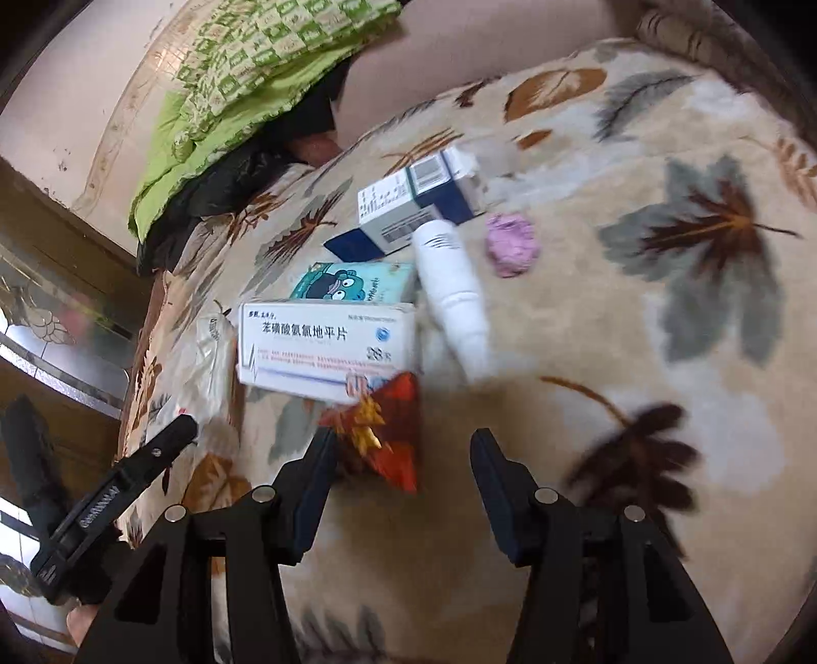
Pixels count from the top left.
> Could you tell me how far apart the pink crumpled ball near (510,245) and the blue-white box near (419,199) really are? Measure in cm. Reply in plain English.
The distance separating the pink crumpled ball near (510,245) and the blue-white box near (419,199) is roughly 6.4 centimeters.
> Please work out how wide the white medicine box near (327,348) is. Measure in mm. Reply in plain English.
The width of the white medicine box near (327,348) is 52 millimeters.
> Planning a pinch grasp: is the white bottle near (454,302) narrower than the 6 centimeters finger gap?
Yes.
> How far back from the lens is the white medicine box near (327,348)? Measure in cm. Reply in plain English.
The white medicine box near (327,348) lies at roughly 15.2 centimeters from the camera.
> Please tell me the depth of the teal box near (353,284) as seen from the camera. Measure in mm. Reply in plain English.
The distance from the camera to the teal box near (353,284) is 175 millimeters.
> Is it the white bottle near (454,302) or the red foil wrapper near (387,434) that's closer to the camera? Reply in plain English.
In the depth comparison of the white bottle near (454,302) and the red foil wrapper near (387,434), the closer one is the red foil wrapper.
